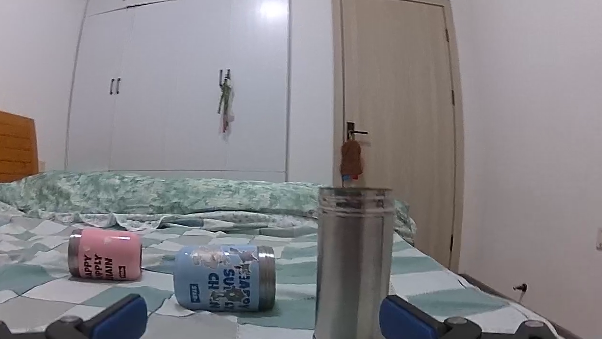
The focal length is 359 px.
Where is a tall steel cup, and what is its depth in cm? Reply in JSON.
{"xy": [352, 276], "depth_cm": 26.3}
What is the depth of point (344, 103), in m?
2.247
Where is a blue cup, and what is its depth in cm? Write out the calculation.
Location: (224, 276)
Edges: (173, 278), (276, 278)
Size in the image = 276 - 173 = 103 px
Actual size ≈ 11.6 cm
Depth = focal length × actual size / size in the image = 359 × 11.6 / 103 = 40.4 cm
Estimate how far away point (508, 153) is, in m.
1.640
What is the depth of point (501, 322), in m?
0.280
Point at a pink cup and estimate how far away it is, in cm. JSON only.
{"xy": [105, 255], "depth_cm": 50.4}
